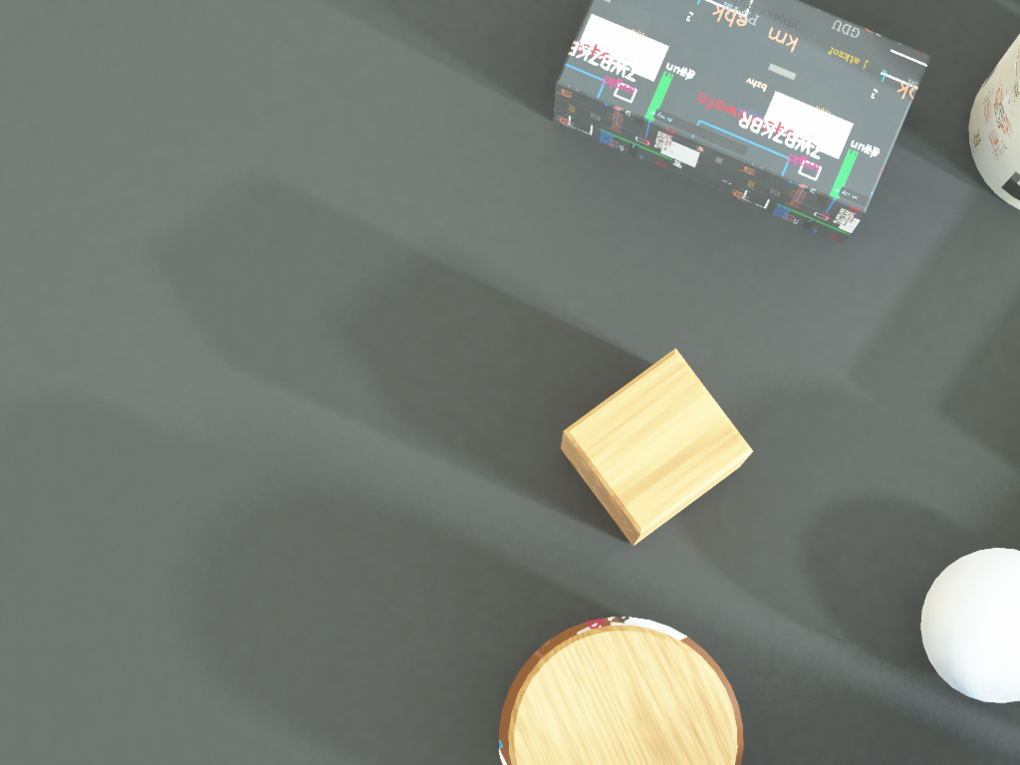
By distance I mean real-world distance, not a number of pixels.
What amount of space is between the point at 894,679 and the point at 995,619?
67 mm

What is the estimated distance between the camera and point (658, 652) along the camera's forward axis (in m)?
1.079

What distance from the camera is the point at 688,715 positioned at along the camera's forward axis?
1077 mm

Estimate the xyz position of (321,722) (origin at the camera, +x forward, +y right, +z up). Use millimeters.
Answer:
(1172, -71, -128)

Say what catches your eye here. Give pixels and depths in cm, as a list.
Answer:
- block [654, 446]: 111.0 cm
- ball [976, 625]: 112.2 cm

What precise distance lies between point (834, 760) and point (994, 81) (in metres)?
0.259

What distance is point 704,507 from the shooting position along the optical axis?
1181 mm

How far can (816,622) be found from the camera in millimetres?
1176

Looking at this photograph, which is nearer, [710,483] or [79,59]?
[710,483]

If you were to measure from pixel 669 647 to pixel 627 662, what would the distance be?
16 millimetres

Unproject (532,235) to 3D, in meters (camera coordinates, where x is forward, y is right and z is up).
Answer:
(1.192, 0.009, 0.056)

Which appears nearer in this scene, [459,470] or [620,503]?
[620,503]

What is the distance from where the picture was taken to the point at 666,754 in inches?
42.34

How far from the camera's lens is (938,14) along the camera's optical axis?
1.201 metres

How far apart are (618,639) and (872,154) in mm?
198

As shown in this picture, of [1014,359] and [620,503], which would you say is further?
[1014,359]

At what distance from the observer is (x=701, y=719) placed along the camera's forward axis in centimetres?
107.7

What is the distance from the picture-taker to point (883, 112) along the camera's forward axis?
1.122m
